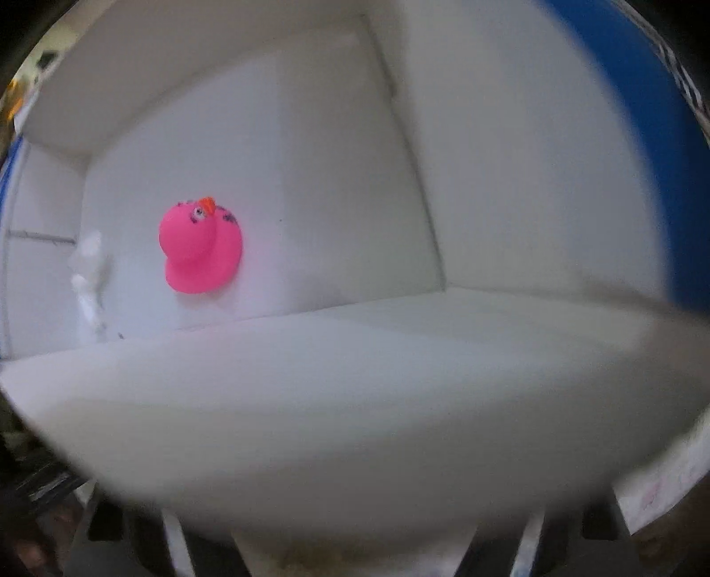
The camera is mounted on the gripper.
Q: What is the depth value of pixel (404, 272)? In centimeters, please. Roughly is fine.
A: Its depth is about 12 centimeters.
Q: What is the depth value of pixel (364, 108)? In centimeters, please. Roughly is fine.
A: Its depth is about 12 centimeters.
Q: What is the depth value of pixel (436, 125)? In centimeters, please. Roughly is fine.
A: Its depth is about 9 centimeters.
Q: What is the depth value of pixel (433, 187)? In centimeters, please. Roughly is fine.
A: Its depth is about 12 centimeters.
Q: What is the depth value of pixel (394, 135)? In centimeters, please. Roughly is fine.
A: Its depth is about 12 centimeters.
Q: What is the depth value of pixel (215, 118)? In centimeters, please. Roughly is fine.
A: Its depth is about 13 centimeters.
